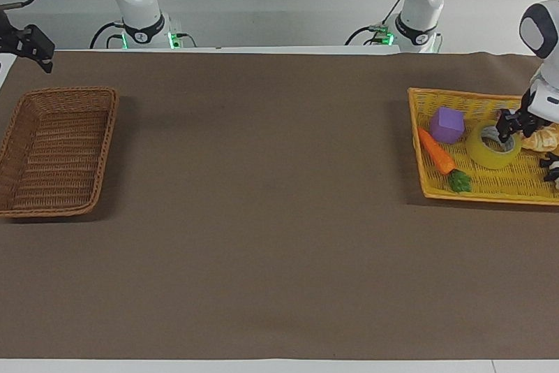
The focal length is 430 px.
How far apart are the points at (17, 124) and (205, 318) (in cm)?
63.7
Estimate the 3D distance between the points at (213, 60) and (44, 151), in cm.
49.7
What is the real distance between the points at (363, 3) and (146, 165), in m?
1.26
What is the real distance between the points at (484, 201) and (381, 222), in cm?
23.5
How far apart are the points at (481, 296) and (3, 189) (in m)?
1.02
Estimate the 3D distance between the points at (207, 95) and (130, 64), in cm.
25.4
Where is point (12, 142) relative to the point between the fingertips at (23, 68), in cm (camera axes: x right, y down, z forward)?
-16.3, 13.2, 23.3
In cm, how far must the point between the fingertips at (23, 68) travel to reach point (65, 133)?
32.2
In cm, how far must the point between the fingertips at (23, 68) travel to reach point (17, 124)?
32.4
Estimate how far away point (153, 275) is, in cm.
86.9
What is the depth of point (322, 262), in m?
0.89
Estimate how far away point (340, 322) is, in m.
0.82
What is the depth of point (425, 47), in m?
1.35
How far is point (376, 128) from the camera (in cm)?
109.9
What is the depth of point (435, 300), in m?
0.85
